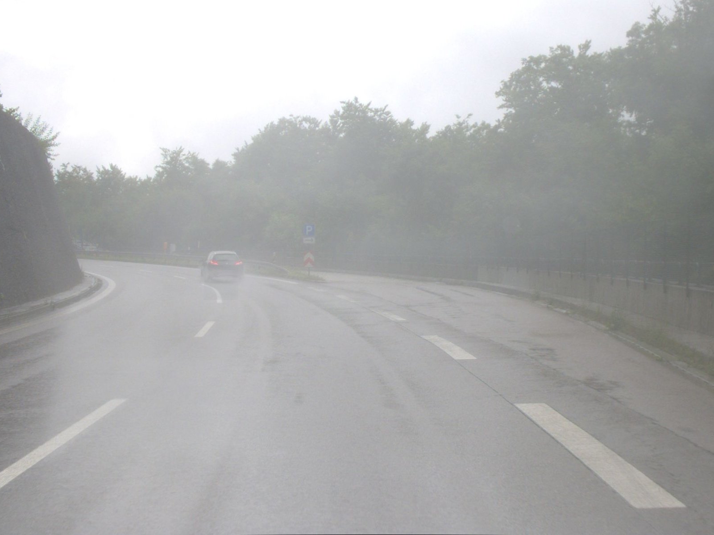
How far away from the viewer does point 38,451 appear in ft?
36.4

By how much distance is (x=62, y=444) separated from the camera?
38.3 ft

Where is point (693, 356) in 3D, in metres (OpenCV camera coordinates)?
(4.50, 1.19, 20.43)

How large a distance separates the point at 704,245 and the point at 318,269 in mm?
25619

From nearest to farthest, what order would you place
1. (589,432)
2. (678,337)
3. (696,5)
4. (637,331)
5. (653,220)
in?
1. (589,432)
2. (678,337)
3. (637,331)
4. (653,220)
5. (696,5)

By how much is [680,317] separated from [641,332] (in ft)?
5.38

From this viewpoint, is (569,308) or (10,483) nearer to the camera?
(10,483)

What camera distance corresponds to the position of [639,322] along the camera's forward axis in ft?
92.7

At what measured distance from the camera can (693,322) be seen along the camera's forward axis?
2654 centimetres

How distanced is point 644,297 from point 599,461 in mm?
23246

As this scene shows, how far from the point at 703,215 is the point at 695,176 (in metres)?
1.58

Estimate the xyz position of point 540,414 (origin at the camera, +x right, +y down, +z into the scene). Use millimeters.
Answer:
(1690, 1348, 14120)

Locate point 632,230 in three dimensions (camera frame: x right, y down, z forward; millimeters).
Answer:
(9963, -1339, 55352)

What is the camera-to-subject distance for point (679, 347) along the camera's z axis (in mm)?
22343

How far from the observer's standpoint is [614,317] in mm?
32337

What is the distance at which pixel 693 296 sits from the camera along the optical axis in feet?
87.4

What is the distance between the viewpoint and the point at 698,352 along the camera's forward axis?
2068 cm

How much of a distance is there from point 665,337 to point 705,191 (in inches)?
1250

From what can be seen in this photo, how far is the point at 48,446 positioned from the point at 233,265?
6120cm

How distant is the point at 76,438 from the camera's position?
39.8 ft

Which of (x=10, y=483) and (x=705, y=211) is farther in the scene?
(x=705, y=211)

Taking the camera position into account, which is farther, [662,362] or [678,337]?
[678,337]

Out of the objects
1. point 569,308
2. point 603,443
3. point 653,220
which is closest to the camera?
point 603,443
